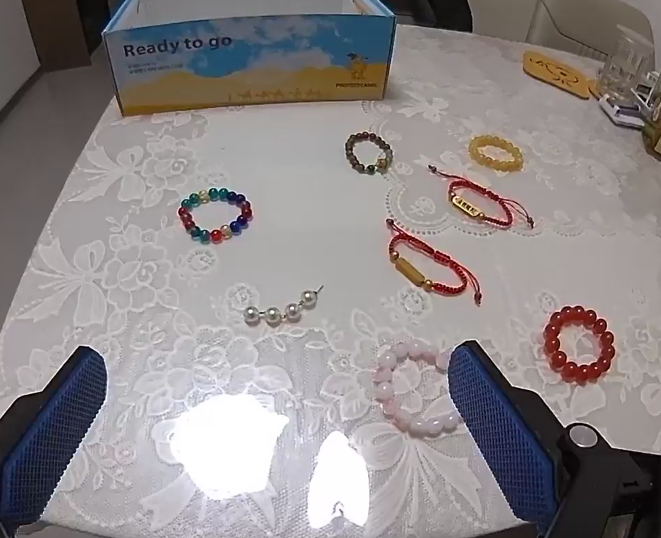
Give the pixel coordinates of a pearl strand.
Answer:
[283,310]

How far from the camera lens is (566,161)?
48.3cm

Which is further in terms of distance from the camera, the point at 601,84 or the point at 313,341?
the point at 601,84

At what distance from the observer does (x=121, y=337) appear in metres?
0.290

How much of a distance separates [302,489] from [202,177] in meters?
0.302

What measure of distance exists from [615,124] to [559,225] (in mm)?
352

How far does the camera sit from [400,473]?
25.3cm

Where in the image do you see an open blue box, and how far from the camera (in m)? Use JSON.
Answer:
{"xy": [251, 64], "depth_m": 0.445}

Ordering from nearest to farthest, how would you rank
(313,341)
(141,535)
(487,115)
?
1. (141,535)
2. (313,341)
3. (487,115)

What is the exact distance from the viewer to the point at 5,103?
171.2 centimetres

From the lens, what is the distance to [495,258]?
14.65 inches

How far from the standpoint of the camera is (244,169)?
415mm

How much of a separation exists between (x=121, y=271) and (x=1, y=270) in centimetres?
126.2

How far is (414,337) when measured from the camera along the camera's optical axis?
0.317 meters

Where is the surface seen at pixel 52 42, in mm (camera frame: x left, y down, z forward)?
(1645, -1353, 1878)

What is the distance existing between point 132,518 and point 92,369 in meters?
0.188

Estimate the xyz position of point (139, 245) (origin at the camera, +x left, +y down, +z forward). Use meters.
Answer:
(0.166, -0.019, 0.344)

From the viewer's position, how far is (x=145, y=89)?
43.6 cm

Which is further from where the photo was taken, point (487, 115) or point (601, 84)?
point (601, 84)
